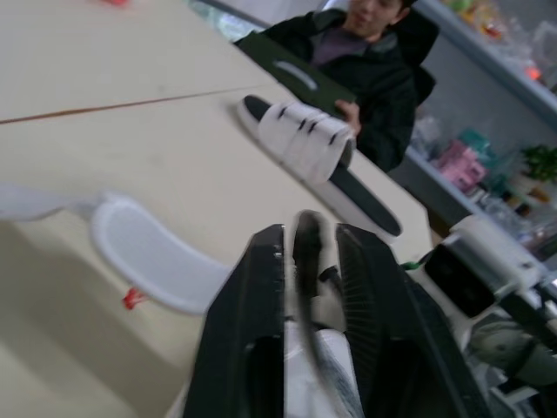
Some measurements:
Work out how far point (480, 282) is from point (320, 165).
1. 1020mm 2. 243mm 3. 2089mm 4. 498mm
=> 2. 243mm
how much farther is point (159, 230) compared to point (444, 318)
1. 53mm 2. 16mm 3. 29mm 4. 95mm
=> 4. 95mm
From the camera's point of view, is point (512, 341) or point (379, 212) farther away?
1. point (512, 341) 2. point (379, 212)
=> 2. point (379, 212)
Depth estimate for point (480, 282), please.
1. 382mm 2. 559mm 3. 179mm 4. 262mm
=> 3. 179mm
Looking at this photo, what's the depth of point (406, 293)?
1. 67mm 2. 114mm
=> 1. 67mm
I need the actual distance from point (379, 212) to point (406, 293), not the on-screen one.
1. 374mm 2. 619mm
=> 1. 374mm
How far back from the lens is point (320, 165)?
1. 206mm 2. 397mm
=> 2. 397mm
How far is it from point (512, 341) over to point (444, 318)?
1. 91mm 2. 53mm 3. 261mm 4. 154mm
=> 3. 261mm
